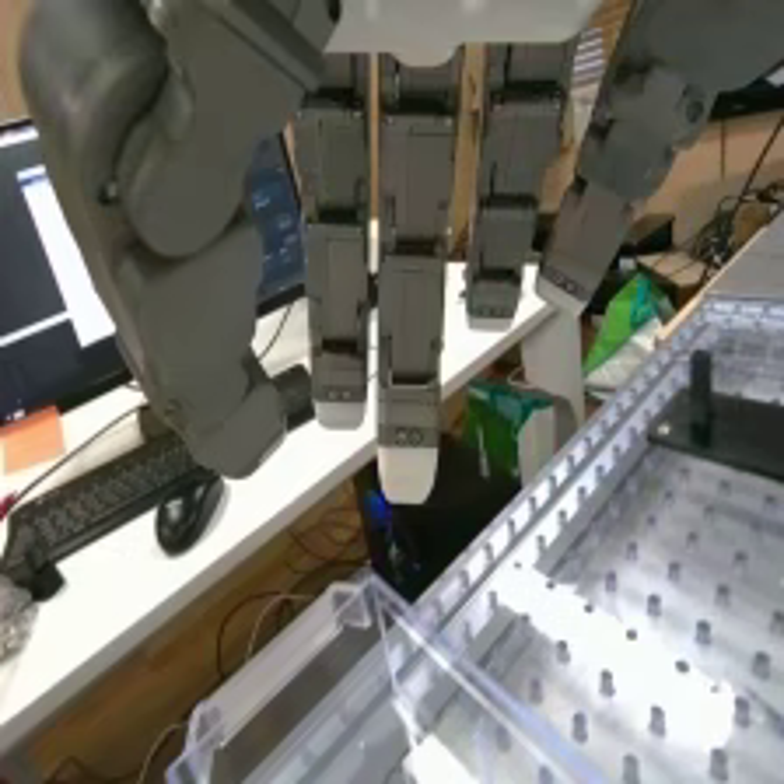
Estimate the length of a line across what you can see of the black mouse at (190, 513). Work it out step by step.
Actual size ≈ 5.0 cm
Edge pixels: (170, 497), (203, 523)
Apparent size = √((203 − 170)² + (523 − 497)²) = 42 px
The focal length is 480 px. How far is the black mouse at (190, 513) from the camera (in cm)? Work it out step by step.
Distance from the camera = focal length × actual size ÷ apparent size = 480 × 5.0 ÷ 42 = 57.1 cm
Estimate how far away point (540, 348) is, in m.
0.89
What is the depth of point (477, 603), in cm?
30.2
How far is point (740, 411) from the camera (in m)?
0.36
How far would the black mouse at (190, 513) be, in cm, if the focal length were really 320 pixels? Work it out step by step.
Distance from the camera = focal length × actual size ÷ apparent size = 320 × 5.0 ÷ 42 = 38.1 cm
